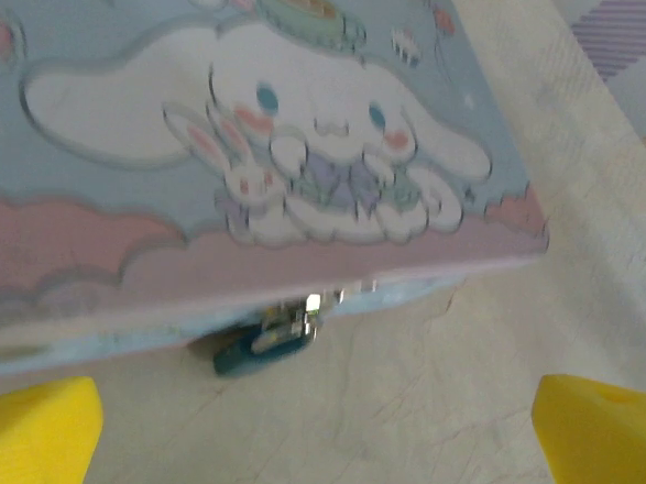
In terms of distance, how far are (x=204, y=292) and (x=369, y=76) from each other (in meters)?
0.083

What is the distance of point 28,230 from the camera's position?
0.205 feet

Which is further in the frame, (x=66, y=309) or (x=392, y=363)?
(x=392, y=363)

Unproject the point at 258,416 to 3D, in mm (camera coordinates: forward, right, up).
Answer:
(146, -22, -59)

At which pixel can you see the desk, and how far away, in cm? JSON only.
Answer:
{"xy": [429, 410], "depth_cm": 18.7}

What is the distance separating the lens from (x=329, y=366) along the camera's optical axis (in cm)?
16.9

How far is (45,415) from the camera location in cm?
7.5

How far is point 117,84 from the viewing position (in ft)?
0.260

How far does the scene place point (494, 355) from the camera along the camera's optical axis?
22.4 centimetres

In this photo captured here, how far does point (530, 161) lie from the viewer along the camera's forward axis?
330mm

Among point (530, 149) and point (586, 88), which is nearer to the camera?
point (530, 149)

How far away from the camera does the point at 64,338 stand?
6.2cm

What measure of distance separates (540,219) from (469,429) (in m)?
0.104

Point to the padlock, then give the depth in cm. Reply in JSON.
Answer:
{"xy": [262, 343], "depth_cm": 12.3}

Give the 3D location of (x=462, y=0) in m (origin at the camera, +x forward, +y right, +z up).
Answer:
(0.379, 0.124, 0.214)

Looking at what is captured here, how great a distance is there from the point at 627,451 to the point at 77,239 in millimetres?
93

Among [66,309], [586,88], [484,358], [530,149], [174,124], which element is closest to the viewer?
[66,309]

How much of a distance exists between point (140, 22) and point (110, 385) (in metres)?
0.099

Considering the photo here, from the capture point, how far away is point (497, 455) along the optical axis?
0.652 ft
